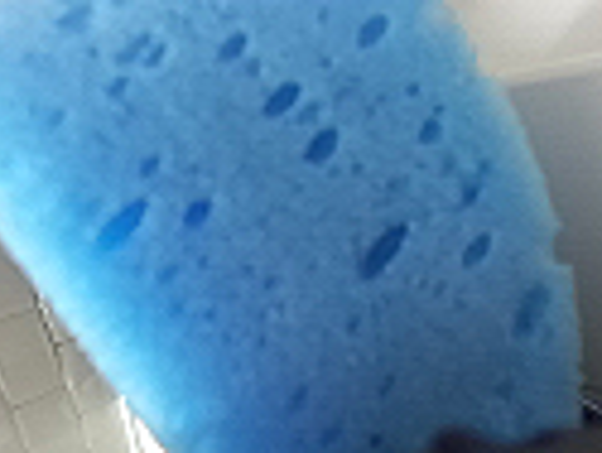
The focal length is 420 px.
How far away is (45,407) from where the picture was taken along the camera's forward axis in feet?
2.355

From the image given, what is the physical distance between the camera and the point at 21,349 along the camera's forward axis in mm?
656

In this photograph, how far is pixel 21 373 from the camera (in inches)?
26.30

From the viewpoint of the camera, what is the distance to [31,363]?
26.53 inches

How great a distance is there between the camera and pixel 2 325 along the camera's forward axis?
62.4cm

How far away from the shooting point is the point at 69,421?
0.758 m
